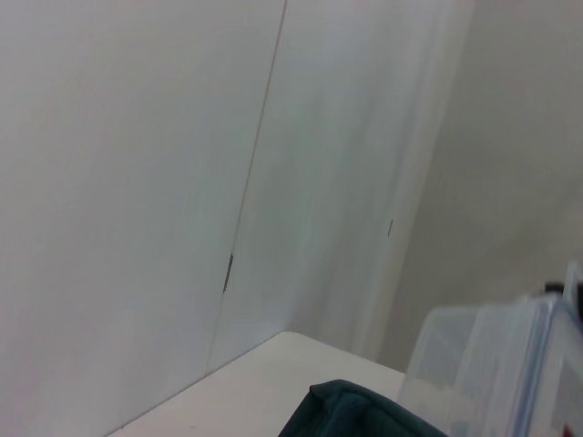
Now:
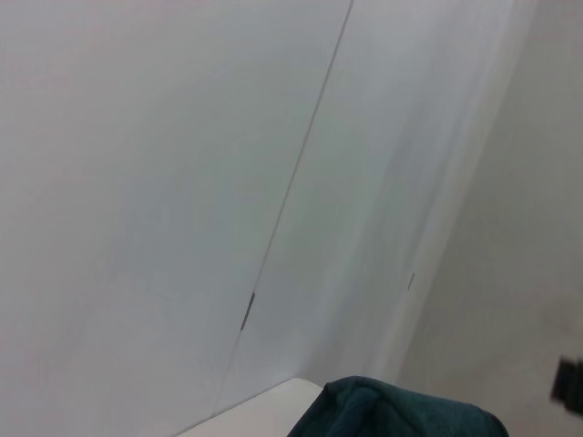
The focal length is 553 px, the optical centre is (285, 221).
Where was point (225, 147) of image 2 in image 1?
[183, 116]
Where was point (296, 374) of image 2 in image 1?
[284, 327]
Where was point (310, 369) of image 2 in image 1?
[298, 321]
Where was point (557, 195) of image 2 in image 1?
[526, 128]
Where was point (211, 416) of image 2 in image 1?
[205, 375]
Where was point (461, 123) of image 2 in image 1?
[424, 66]
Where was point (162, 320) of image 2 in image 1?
[143, 289]
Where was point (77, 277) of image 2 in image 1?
[52, 257]
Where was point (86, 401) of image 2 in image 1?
[79, 373]
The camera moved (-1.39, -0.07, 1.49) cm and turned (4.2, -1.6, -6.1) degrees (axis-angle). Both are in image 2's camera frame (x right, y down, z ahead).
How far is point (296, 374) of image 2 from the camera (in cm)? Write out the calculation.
Same point in image 1: (284, 327)
Lens distortion: small
Without the rotation = (284, 327) rotated by (-4.2, 1.6, 6.1) degrees = (286, 370)
Disparity in x = 286 - 296 = -10 px
Pixels from centre = 286 - 285 = 1 px
Depth = (focal length * move right - pixels from centre * move ahead) / disparity = (553 * (-1.39) - 1 * 1.49) / (-10) = (-768.67 - 1.49) / (-10) = -770.16 / (-10) = 77.0 cm
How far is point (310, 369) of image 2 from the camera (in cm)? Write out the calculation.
Same point in image 1: (298, 321)
Lens distortion: small
Without the rotation = (298, 321) rotated by (-4.2, 1.6, 6.1) degrees = (301, 365)
Disparity in x = 301 - 310 = -9 px, too small to triangulate
Depth ~ 81.5 cm
